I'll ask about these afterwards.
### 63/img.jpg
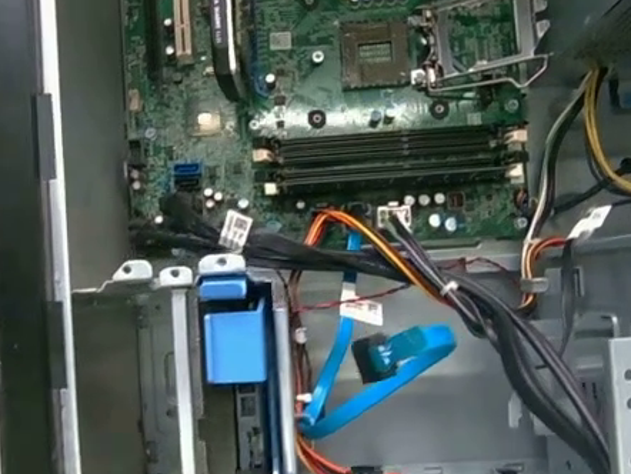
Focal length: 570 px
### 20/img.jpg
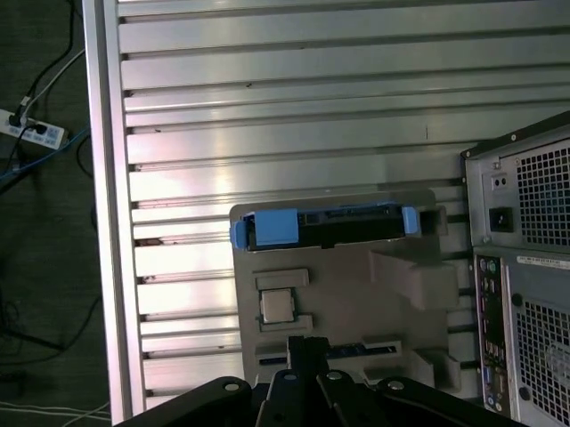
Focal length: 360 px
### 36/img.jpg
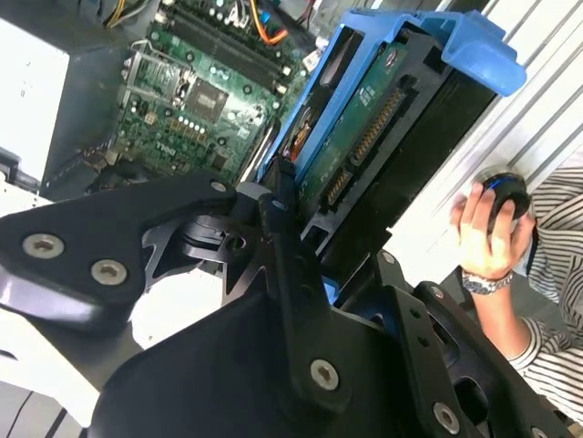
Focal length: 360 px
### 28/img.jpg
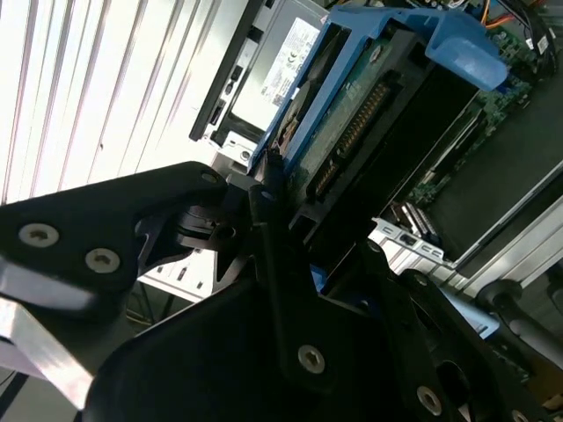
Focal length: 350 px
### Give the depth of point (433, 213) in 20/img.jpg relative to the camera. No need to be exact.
About 13 in.

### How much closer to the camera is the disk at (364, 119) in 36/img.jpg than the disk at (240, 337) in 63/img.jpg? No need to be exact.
4 in.

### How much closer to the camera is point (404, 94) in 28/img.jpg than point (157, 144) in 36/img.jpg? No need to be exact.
15 in.

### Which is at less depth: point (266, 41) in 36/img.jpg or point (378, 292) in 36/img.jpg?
Point (378, 292) in 36/img.jpg.

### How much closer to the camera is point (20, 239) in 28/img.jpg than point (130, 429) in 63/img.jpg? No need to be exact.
10 in.

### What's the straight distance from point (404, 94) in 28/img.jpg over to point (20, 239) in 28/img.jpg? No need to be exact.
About 4 in.

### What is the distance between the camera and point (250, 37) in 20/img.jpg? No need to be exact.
About 15 in.

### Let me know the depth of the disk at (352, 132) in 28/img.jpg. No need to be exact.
About 4 in.

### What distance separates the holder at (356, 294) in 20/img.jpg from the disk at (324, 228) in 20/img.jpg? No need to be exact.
About 7 in.

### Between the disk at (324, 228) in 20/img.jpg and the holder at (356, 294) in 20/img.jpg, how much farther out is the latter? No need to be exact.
About 6 in.

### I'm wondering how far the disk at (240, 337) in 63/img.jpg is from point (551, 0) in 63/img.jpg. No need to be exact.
About 10 in.

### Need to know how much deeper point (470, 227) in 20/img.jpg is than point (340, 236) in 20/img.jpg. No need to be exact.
About 6 in.

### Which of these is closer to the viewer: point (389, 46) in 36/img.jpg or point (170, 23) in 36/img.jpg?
Point (389, 46) in 36/img.jpg.

